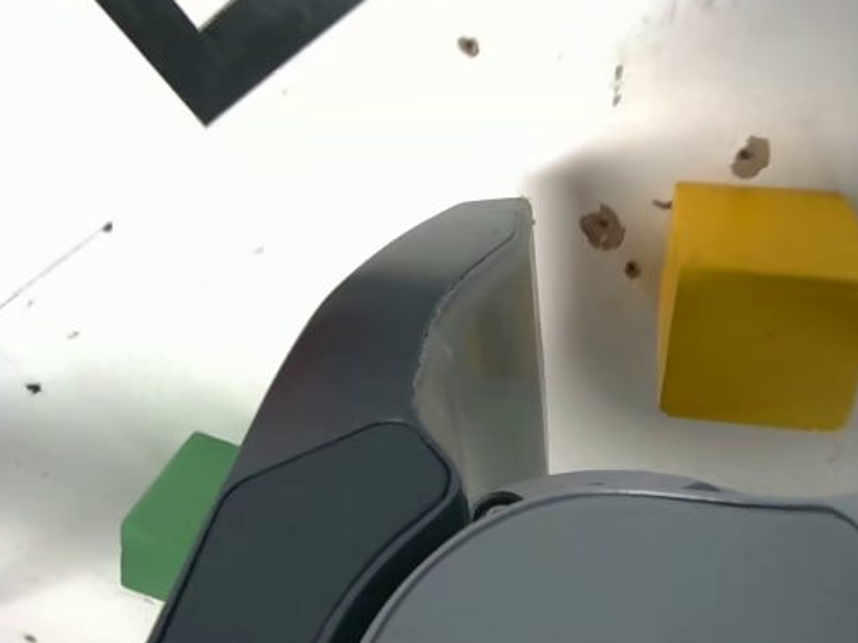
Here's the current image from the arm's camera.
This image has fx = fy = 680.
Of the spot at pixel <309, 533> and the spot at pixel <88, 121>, the spot at pixel <309, 533> is higher.
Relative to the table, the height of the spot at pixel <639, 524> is 11.5 cm.
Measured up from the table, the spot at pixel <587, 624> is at 12.4 cm.
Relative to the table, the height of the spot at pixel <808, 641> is 12.4 cm.
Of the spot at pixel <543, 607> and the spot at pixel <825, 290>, the spot at pixel <543, 607> is higher.
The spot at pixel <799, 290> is 4.9 cm above the table.
